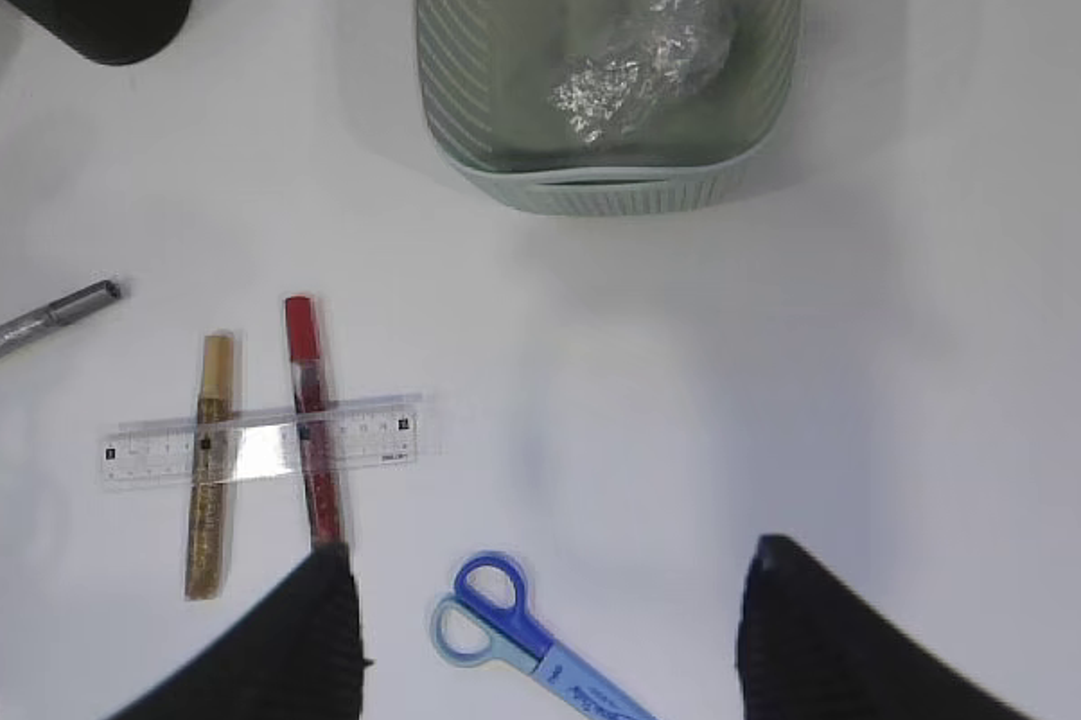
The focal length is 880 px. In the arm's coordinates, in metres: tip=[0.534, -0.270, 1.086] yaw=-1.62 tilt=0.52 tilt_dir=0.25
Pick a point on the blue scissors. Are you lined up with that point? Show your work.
Blue scissors: pixel (519, 641)
Going straight down, the gripper lands at: (638, 475)
Error right in the image ≈ -0.054 m
Error up in the image ≈ -0.076 m
Image right, in the arm's axes = (cos(yaw), sin(yaw)) = (cos(-1.62), sin(-1.62)) = (-0.049, -0.999)
Image up, in the arm's axes = (-sin(yaw), cos(yaw)) = (0.999, -0.049)
Move = error right × image right + error up × image up = -0.054 × (-0.049, -0.999) + (-0.076) × (0.999, -0.049) = (-0.073, 0.058) m
Target = tip + move = (0.534, -0.270) + (-0.073, 0.058) = (0.461, -0.212) m
Length of the move = √((-0.073)² + 0.058²) = 0.093 m
Lined up (within 0.02 m)? 0.093 ≥ 0.02, so no
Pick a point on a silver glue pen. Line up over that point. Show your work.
Silver glue pen: pixel (36, 324)
Going straight down, the gripper lands at: (638, 475)
Error right in the image ≈ -0.311 m
Error up in the image ≈ 0.079 m
Image right, in the arm's axes = (cos(yaw), sin(yaw)) = (cos(-1.62), sin(-1.62)) = (-0.049, -0.999)
Image up, in the arm's axes = (-sin(yaw), cos(yaw)) = (0.999, -0.049)
Move = error right × image right + error up × image up = -0.311 × (-0.049, -0.999) + 0.079 × (0.999, -0.049) = (0.094, 0.307) m
Target = tip + move = (0.534, -0.270) + (0.094, 0.307) = (0.628, 0.037) m
Length of the move = √(0.094² + 0.307²) = 0.321 m
Lined up before the move (within 0.02 m)? 0.321 ≥ 0.02, so no
